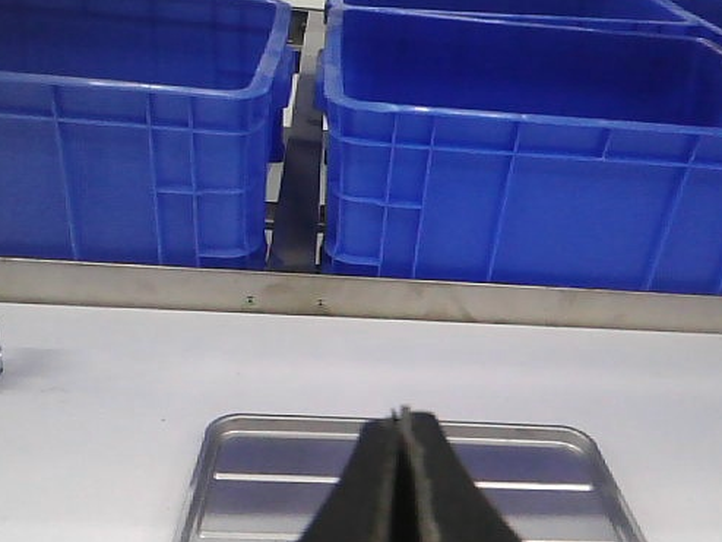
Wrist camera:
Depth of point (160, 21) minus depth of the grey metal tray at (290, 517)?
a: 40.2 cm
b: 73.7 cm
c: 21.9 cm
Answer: a: 40.2 cm
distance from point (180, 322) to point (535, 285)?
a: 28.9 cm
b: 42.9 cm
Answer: a: 28.9 cm
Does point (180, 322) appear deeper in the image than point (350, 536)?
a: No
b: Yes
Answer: b: Yes
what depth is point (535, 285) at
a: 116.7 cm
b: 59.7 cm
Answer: b: 59.7 cm
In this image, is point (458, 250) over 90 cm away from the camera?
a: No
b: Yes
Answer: a: No
